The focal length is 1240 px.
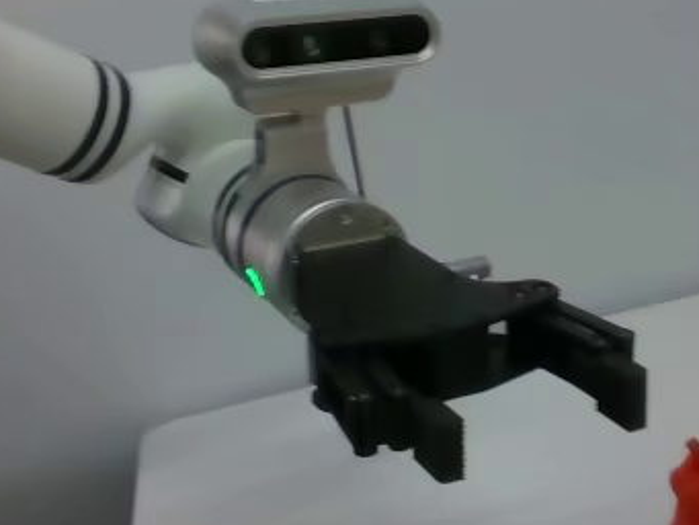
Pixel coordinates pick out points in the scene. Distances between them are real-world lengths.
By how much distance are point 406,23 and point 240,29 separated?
0.07 meters

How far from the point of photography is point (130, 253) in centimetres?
86.9

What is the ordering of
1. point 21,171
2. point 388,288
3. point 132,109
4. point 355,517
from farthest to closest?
point 21,171 → point 355,517 → point 132,109 → point 388,288

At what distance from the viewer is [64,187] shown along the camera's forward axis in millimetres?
851

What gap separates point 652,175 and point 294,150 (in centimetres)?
48.7

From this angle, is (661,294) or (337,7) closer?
(337,7)

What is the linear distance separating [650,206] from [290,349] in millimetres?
292

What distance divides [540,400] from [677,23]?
317mm

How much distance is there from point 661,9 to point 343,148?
25.9 centimetres

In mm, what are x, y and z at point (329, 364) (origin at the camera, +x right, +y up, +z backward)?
(-7, -35, -431)

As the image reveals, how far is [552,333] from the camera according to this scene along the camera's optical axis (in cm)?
44.3

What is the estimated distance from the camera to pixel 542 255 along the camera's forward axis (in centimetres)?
92.5

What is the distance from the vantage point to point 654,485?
0.63m

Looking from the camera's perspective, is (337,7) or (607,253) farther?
(607,253)

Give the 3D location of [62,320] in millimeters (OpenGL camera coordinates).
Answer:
(-195, -39, -870)

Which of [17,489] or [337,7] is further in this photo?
[17,489]

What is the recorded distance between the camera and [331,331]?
0.43 metres

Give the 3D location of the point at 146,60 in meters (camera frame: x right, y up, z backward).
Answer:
(-0.137, 0.137, -0.842)

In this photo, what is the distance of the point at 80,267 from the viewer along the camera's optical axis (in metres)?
0.86

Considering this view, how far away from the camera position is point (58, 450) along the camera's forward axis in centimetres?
88.9

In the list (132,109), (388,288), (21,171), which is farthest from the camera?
(21,171)

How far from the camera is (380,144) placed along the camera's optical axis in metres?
0.89

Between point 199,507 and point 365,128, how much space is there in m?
0.30
